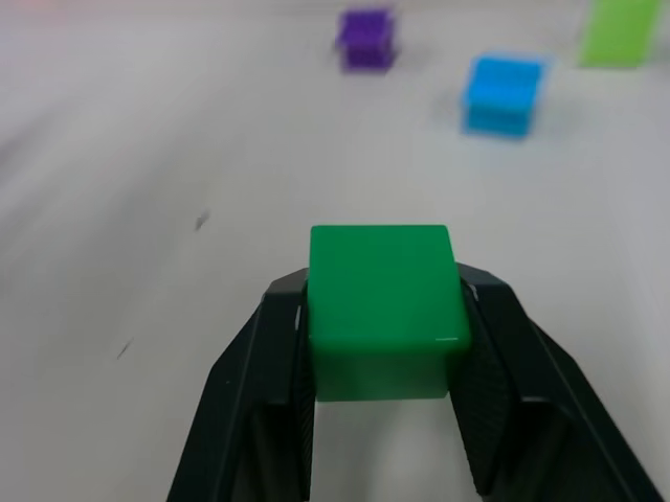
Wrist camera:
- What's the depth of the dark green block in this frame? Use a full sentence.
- The dark green block has a depth from the camera of 7.4 centimeters.
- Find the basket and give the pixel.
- I can't find the basket in this picture.
